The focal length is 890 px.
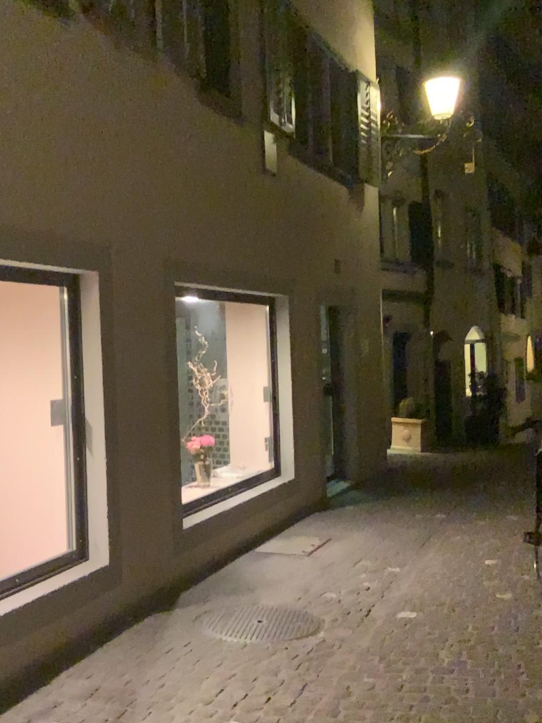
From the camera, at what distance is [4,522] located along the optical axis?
15.1ft

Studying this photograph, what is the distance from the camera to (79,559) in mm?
4934

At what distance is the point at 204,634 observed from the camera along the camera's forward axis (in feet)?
15.9

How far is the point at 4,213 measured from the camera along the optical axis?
14.0 feet

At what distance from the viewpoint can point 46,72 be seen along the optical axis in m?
4.64

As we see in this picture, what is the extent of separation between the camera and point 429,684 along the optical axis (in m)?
4.03

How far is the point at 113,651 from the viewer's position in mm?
4583
